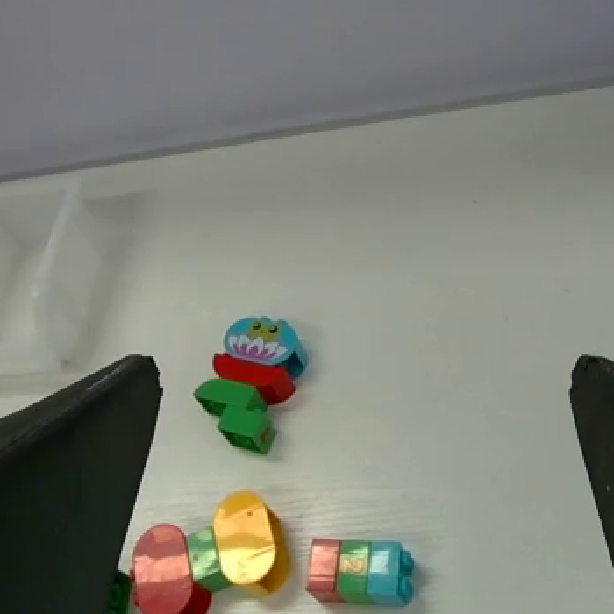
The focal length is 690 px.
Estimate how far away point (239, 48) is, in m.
0.687
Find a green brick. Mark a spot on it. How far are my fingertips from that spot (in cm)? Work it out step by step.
Where the fingertips would meet: at (360, 371), depth ≈ 14.9 cm
Green brick: at (353, 549), depth ≈ 42.6 cm
Ahead = object depth − fingertip depth = 42.6 − 14.9 = 27.7 cm
Right of the fingertips ≈ -0.4 cm
Down from the fingertips ≈ 15.0 cm
Distance = √(ahead² + right² + down²) = √(27.7² + (-0.4)² + 15.0²) = 31.5 cm
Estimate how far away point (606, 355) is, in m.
0.500
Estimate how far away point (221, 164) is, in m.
0.727
